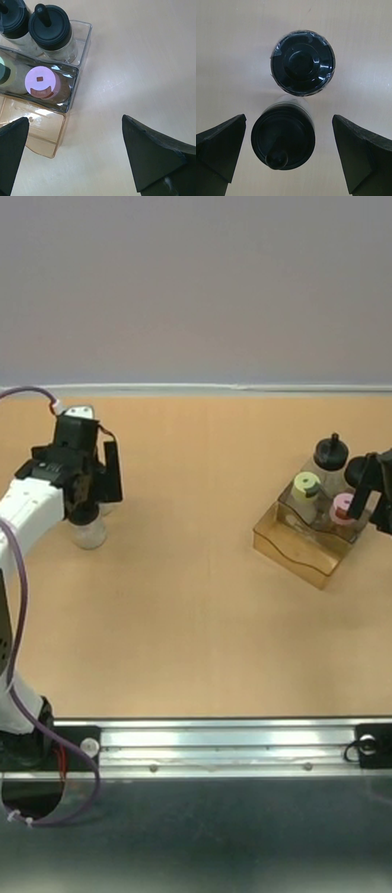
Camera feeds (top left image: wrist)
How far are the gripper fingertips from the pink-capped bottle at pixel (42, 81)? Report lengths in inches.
~4 inches.
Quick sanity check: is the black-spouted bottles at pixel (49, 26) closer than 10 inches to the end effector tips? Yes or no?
Yes.
